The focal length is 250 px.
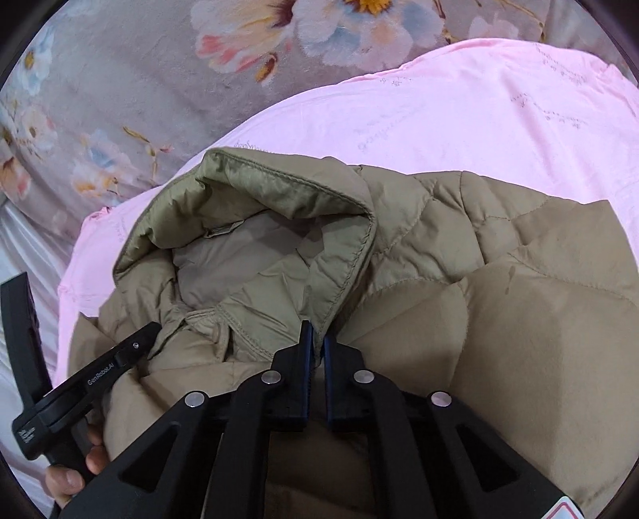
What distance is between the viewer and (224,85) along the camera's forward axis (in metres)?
0.294

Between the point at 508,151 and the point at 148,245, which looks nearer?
the point at 508,151

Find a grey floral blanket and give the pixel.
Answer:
(139, 80)

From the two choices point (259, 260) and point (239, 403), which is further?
point (259, 260)

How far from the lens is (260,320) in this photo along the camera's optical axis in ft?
0.440

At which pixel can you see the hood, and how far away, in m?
(260, 191), 0.126 m

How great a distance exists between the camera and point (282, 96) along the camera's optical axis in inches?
13.11

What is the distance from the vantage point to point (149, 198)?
420 millimetres

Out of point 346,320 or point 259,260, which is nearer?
point 346,320

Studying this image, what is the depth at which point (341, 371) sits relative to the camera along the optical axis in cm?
8.1

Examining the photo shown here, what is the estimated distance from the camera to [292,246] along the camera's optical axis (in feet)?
0.511

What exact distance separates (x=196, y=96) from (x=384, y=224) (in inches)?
15.66

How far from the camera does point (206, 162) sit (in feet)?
0.434

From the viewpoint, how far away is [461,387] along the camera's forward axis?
2.78 inches

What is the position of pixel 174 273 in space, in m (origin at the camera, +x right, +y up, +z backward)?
(-0.139, -0.005, -0.207)

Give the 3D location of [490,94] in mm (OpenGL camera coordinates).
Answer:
(188, 193, -174)

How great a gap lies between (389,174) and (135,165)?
0.542 m

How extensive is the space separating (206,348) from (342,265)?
9.9cm

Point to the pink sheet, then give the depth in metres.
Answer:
(439,119), 0.178 metres

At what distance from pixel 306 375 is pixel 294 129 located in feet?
0.876
